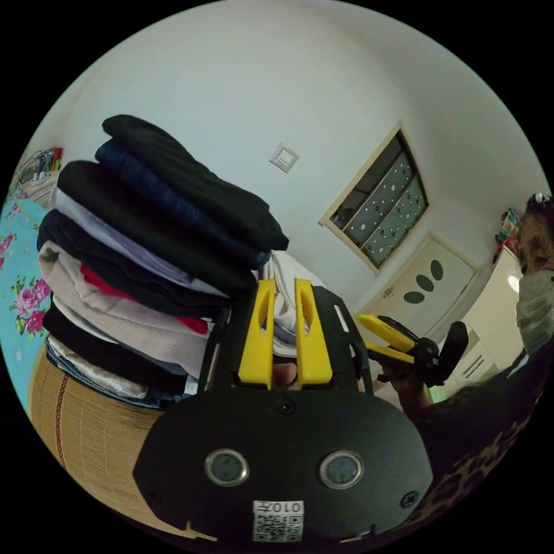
Tell me whether the spot at x=340, y=270 is closer to the camera than the spot at x=278, y=149. Yes or no?

No.

Tell me whether the spot at x=345, y=237 is closer to the camera than the spot at x=358, y=292. Yes or no?

Yes.

Tell me whether the spot at x=367, y=182 is closer to the camera than the spot at x=382, y=247. Yes or no?

Yes.

